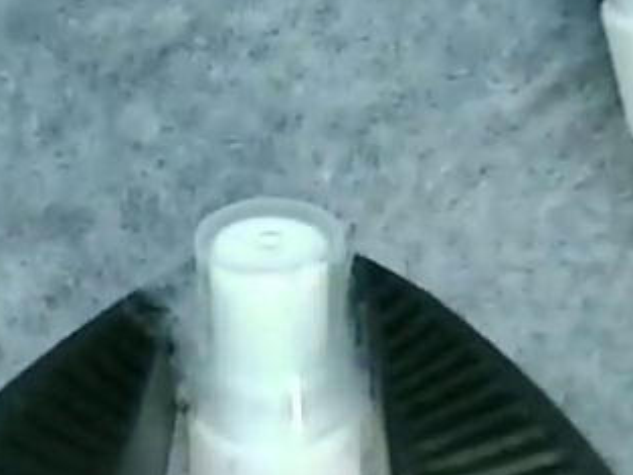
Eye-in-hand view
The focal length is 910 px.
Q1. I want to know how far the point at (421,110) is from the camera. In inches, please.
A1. Around 5.0 inches.

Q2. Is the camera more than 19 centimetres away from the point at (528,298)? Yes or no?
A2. No.

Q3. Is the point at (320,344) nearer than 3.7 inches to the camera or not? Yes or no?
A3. No.

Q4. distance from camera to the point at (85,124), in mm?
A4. Around 126 millimetres.

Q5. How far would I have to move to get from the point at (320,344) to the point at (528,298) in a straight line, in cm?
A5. Around 3.8 centimetres.

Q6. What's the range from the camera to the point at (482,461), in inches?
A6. Around 3.6 inches.

